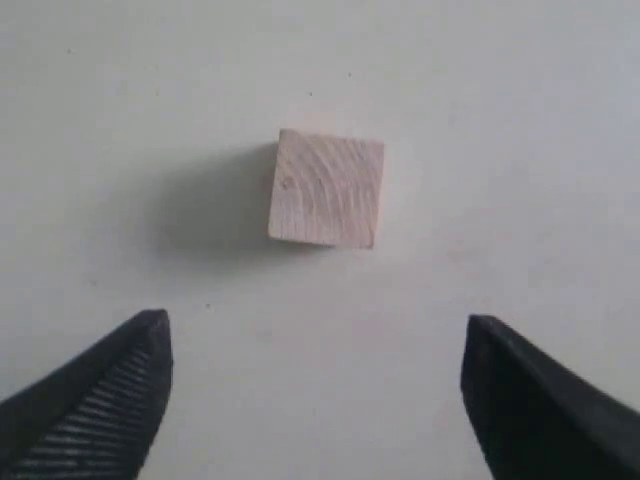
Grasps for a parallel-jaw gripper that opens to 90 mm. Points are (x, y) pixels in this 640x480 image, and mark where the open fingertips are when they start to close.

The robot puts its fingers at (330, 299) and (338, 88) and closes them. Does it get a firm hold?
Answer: Yes

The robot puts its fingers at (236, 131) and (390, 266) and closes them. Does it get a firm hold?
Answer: Yes

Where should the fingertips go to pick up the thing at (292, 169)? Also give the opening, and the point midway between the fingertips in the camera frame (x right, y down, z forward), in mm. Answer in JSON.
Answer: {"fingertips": [[247, 183], [393, 201]], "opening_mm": 62, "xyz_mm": [1, -11, 206]}

